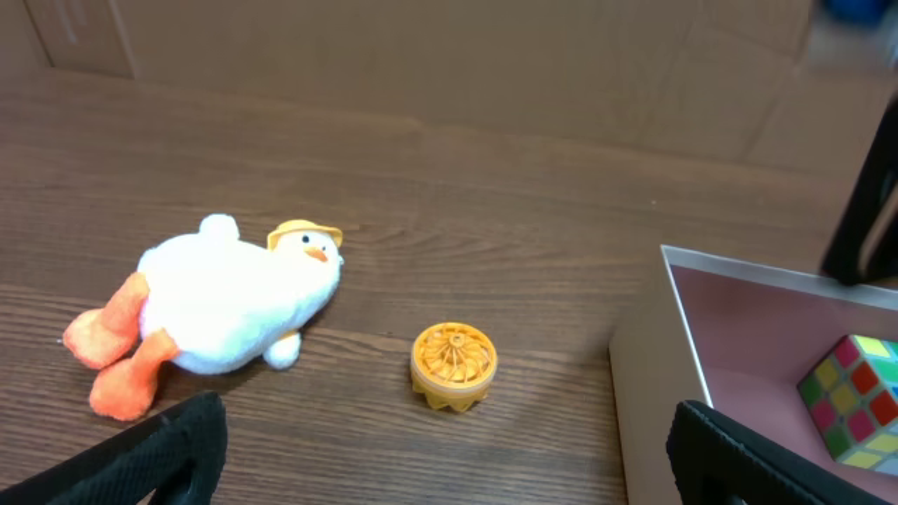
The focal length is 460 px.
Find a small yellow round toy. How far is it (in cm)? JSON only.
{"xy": [453, 351], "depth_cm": 27.5}
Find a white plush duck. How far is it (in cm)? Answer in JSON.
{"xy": [216, 300], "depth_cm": 23.5}
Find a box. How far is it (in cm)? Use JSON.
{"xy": [734, 324], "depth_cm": 29.1}
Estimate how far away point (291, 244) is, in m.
0.30
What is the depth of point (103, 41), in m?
0.55
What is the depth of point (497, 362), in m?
0.30
